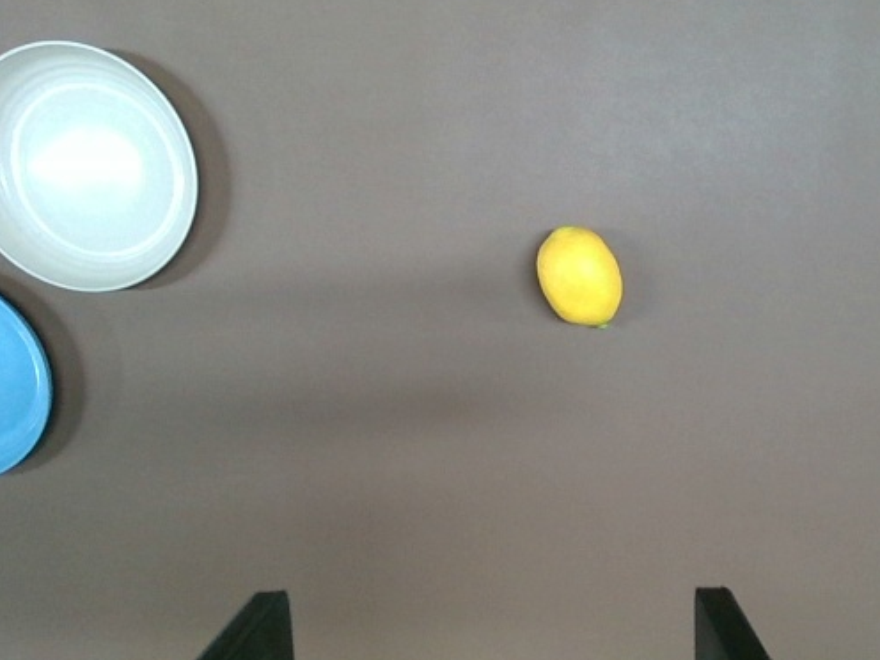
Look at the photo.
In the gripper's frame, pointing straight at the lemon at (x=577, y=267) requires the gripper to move up.
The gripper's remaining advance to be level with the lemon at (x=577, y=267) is 394 mm.
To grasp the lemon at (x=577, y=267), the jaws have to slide right.
